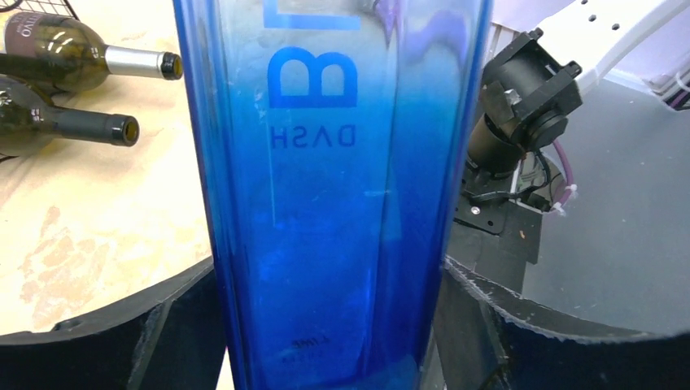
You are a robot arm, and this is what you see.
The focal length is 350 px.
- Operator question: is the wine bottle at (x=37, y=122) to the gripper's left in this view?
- Yes.
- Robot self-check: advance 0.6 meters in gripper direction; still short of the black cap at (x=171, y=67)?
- No.
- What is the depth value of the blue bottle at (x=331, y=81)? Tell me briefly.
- About 0.074 meters.
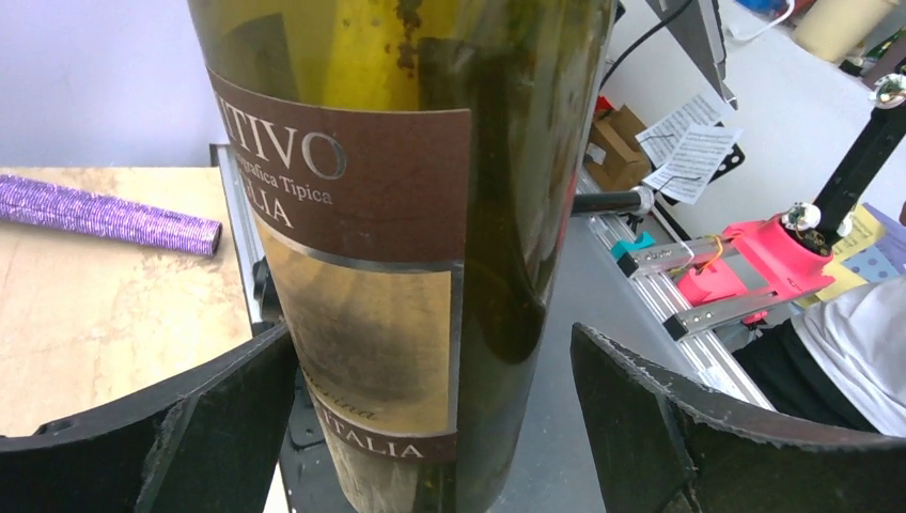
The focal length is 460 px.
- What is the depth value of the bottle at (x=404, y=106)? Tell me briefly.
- About 0.063 meters.
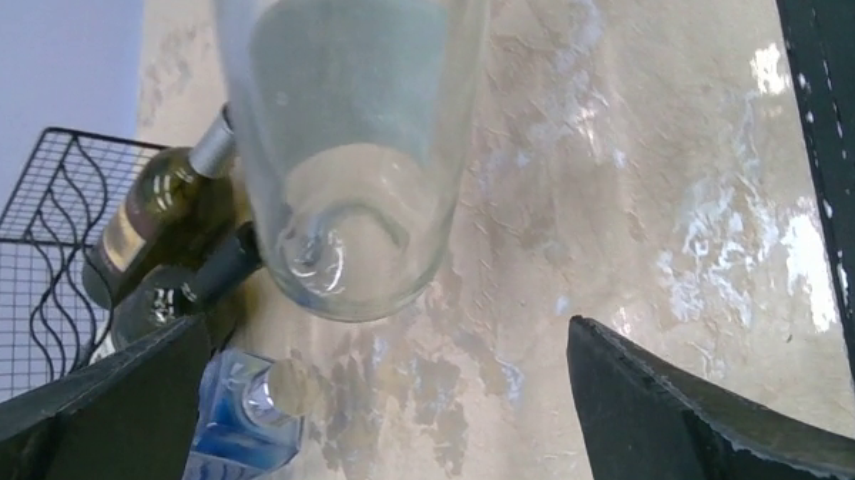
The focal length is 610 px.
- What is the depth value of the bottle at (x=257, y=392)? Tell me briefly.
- About 0.340 meters.
